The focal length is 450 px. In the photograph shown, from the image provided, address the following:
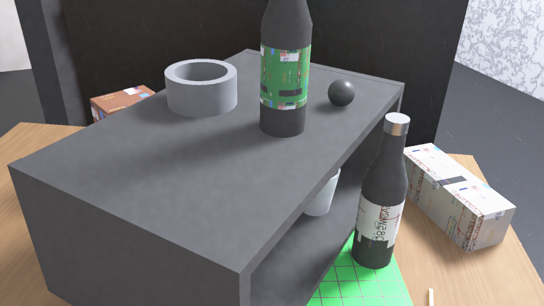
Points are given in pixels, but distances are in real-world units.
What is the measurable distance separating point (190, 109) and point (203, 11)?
615mm

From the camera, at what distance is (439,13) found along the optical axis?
1087 millimetres

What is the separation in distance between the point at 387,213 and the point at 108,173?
35.5cm

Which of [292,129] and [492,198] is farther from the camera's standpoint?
[492,198]

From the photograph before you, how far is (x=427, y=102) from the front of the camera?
1.208 metres

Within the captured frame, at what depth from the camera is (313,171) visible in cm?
50.7

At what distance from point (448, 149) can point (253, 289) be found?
1.913 m

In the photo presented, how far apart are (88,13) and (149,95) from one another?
0.545 metres

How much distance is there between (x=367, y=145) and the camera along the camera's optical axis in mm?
810

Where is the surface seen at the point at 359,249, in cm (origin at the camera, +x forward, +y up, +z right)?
(64.9, -14.0, 12.6)

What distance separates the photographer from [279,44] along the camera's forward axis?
51.0cm

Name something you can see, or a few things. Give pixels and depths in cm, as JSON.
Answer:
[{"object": "bottle", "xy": [382, 197], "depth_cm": 58.7}, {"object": "box", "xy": [456, 198], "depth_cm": 69.0}, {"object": "ball", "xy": [341, 93], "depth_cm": 63.1}]

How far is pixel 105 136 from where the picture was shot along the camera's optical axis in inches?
22.05

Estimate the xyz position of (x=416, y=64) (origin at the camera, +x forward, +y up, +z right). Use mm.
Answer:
(1157, 228, 374)

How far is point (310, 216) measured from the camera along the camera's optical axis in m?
0.727

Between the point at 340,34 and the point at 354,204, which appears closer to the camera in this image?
the point at 354,204

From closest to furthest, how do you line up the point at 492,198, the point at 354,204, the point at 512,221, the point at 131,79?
the point at 492,198 < the point at 354,204 < the point at 131,79 < the point at 512,221

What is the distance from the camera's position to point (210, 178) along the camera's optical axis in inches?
19.26
